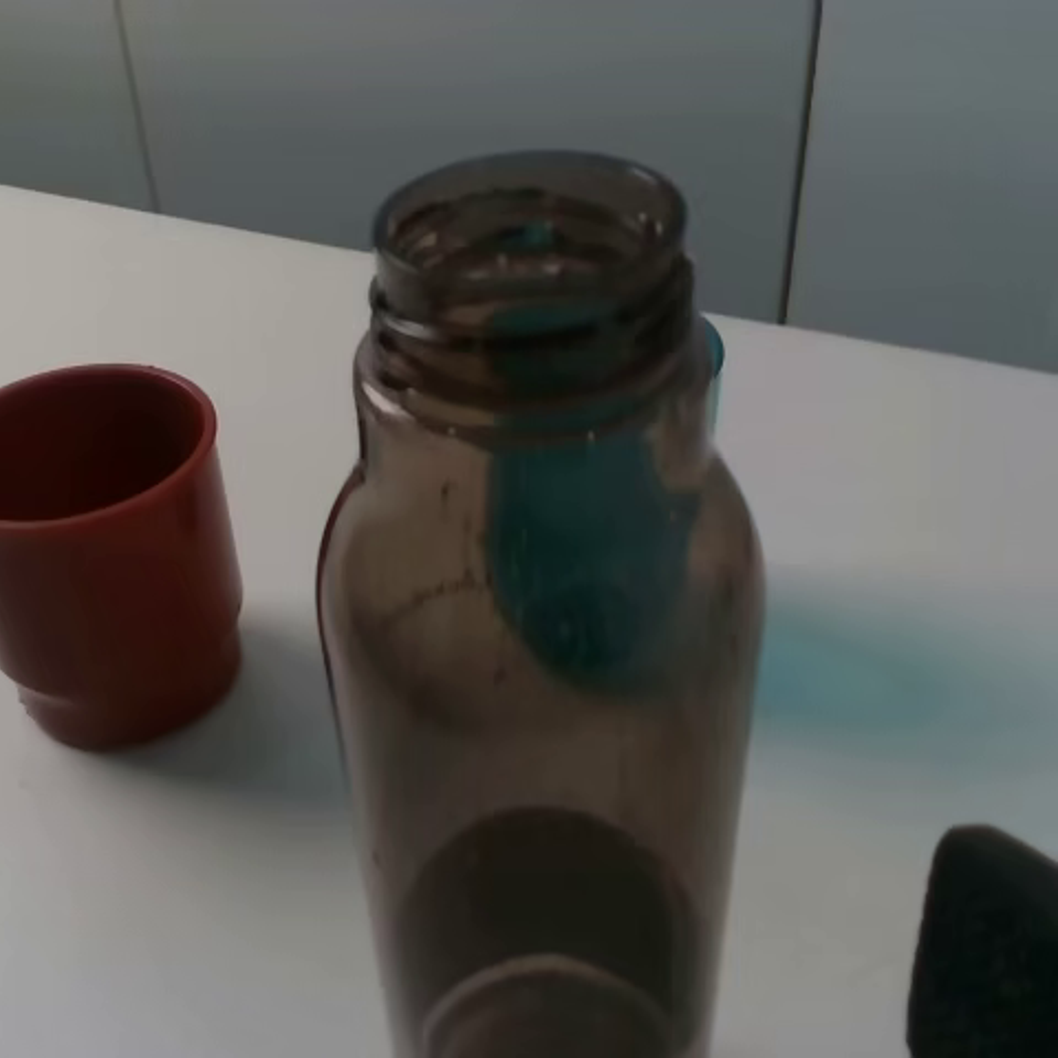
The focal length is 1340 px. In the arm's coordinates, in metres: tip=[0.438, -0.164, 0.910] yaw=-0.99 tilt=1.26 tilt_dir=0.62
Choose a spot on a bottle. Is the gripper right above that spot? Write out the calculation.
Bottle: pixel (541, 642)
Spot straight below the gripper: below the image
Gap right in the image ≈ 0.021 m
Gap up in the image ≈ 0.052 m
Image right, in the arm's axes = (cos(yaw), sin(yaw)) = (cos(-0.99), sin(-0.99)) = (0.549, -0.836)
Image up, in the arm's axes = (-sin(yaw), cos(yaw)) = (0.836, 0.549)
Move = gap right * image right + gap up * image up = 0.021 * (0.549, -0.836) + 0.052 * (0.836, 0.549) = (0.055, 0.011) m
Goal = tip + move = (0.438, -0.164) + (0.055, 0.011) = (0.493, -0.153) m
Distance to move = sqrt(0.055^2 + 0.011^2) = 0.056 m
Lined up (within 0.02 m)? 0.056 >= 0.02, so no
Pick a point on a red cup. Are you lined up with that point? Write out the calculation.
Red cup: pixel (91, 554)
Spot straight below the gripper: below the image
Gap right in the image ≈ -0.077 m
Gap up in the image ≈ 0.181 m
Image right, in the arm's axes = (cos(yaw), sin(yaw)) = (cos(-0.99), sin(-0.99)) = (0.549, -0.836)
Image up, in the arm's axes = (-sin(yaw), cos(yaw)) = (0.836, 0.549)
Move = gap right * image right + gap up * image up = -0.077 * (0.549, -0.836) + 0.181 * (0.836, 0.549) = (0.109, 0.164) m
Goal = tip + move = (0.438, -0.164) + (0.109, 0.164) = (0.547, 0.000) m
Distance to move = sqrt(0.109^2 + 0.164^2) = 0.197 m
Lined up (within 0.02 m)? 0.197 >= 0.02, so no
